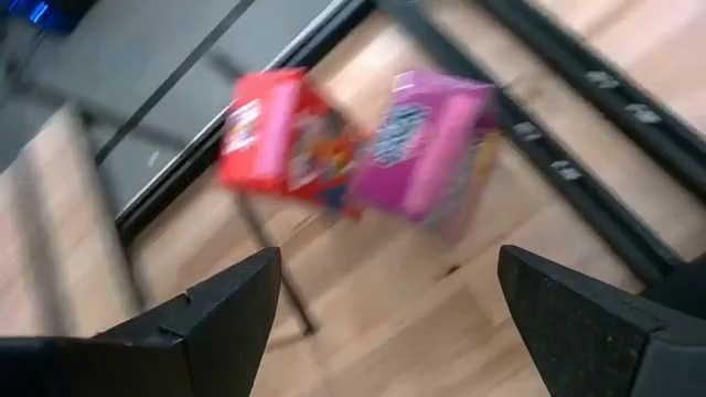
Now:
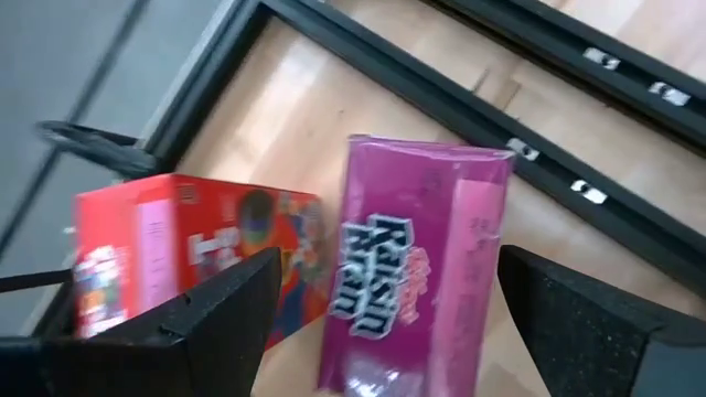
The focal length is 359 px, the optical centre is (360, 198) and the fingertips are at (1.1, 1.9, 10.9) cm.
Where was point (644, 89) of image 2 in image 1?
[623, 107]
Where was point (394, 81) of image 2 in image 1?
[453, 65]
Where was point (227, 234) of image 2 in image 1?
[318, 121]
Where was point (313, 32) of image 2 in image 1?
[404, 23]
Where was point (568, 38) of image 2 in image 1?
[584, 60]
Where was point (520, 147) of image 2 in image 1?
[530, 128]
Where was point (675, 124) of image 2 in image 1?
[644, 137]
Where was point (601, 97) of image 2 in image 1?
[600, 112]
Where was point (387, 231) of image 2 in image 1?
[414, 111]
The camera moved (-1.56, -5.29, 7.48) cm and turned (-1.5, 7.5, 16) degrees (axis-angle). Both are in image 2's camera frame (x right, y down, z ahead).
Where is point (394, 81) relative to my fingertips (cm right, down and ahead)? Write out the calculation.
Same point in image 1: (453, 65)
Lens distortion: small
With the camera's turn undone = (453, 65) rotated by (1.5, -7.5, -16) degrees = (365, 43)
Shift in y = 43 - 81 = -38 px
Pixels from centre = 43 - 198 = -155 px
Depth = (focal length * move down - pixels from centre * move ahead) / shift = (359 * (-5.29) - (-155) * 7.48) / (-38) = (-1899.11 - (-1159.4)) / (-38) = -739.71 / (-38) = 19.5 cm
Right of the camera = (x - centre x) * depth / focal length = (394 - 360) * 19.5 / 359 = 1.8 cm
Down from the camera = (y - centre y) * depth / focal length = (81 - 198) * 19.5 / 359 = -6.4 cm
Offset = (right, down, depth) - fingertips = (1.8, -6.4, 19.5) - (1.1, 1.9, 10.9) = (0.7, -8.3, 8.6) cm
Is that point where the fingertips would close? no
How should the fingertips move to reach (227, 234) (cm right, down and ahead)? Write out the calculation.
Same point in image 1: (318, 121)
Lens distortion: small
With the camera's turn undone = (318, 121) rotated by (1.5, -7.5, -16) degrees = (248, 131)
Shift in y = 131 - 234 = -103 px
Pixels from centre = 131 - 198 = -67 px
Depth = (focal length * move down - pixels from centre * move ahead) / shift = (359 * (-5.29) - (-67) * 7.48) / (-103) = (-1899.11 - (-501.16)) / (-103) = -1397.95 / (-103) = 13.6 cm
Right of the camera = (x - centre x) * depth / focal length = (227 - 360) * 13.6 / 359 = -5.0 cm
Down from the camera = (y - centre y) * depth / focal length = (234 - 198) * 13.6 / 359 = 1.4 cm
Offset = (right, down, depth) - fingertips = (-5.0, 1.4, 13.6) - (1.1, 1.9, 10.9) = (-6.1, -0.5, 2.7) cm
Is that point where the fingertips would close? no
